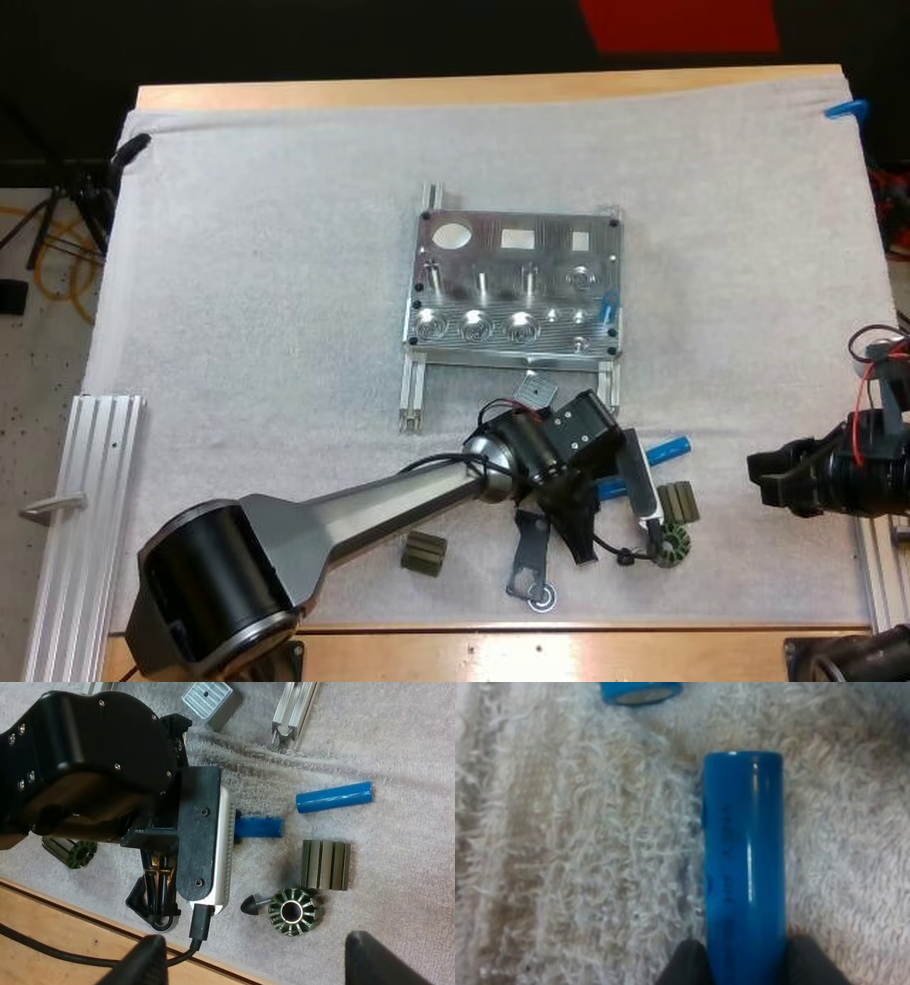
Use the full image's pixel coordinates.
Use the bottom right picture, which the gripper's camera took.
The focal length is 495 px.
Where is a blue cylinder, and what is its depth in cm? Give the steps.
Position in the image: (745, 880)
Opposite edges: (705, 881), (784, 879)
Size in pixels = √((784 - 705)² + (881 - 879)²) = 79 px
True size ≈ 1.5 cm
Distance = focal length × true size / size in pixels = 495 × 1.5 / 79 = 9.4 cm
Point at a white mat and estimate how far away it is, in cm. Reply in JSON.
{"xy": [879, 862], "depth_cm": 12.1}
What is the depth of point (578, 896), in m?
0.120
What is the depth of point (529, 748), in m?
0.118
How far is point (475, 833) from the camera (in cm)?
11.8
